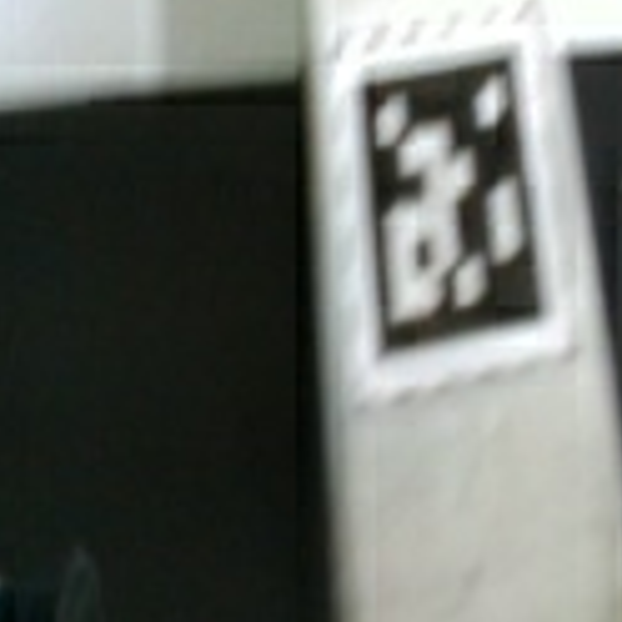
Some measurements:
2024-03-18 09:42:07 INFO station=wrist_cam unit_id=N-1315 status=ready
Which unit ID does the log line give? N-1315
farther from camera: the spot at <458, 293> or pixel <22, 253>? Pixel <22, 253>
How far back from the lens is pixel <27, 52>? Roughly is fine. 13 centimeters
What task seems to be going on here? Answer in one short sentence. No task is clear from this blurry view, which mainly shows a printed marker and dark areas.
So how far away from us is pixel <494, 554> in this picture? Roughly is fine. 8 centimeters
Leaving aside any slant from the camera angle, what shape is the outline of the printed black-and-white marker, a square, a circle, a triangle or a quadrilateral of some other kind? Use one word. Square
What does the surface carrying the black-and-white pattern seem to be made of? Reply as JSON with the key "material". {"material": "paper"}
Less than 5 centimeters between the lens and pixel <218, 549>? Nope
